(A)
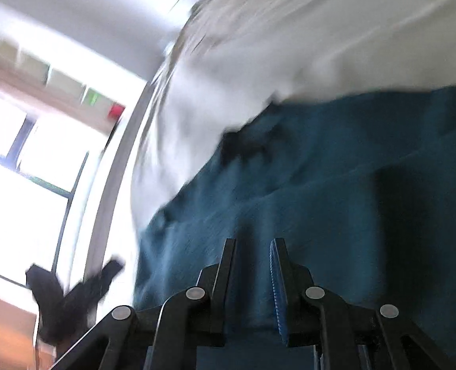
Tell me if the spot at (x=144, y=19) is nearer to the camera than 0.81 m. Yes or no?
No.
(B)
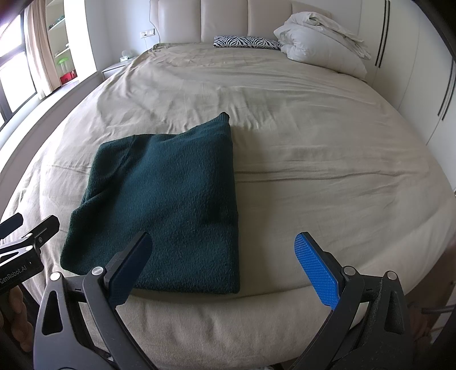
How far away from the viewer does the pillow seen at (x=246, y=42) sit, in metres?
Around 1.317 m.
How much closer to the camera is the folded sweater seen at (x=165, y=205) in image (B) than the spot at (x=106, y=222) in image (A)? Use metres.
1.160 m.
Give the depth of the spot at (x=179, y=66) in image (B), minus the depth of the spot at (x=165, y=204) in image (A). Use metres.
0.427 m.
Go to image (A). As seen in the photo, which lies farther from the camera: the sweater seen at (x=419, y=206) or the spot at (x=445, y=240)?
The sweater seen at (x=419, y=206).
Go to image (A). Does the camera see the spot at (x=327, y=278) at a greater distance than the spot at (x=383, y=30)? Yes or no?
No.
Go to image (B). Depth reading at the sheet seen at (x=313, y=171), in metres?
Around 0.362 m.
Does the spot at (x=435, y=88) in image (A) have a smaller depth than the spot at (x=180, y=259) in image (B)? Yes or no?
Yes.
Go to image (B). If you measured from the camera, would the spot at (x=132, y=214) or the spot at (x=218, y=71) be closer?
The spot at (x=132, y=214).
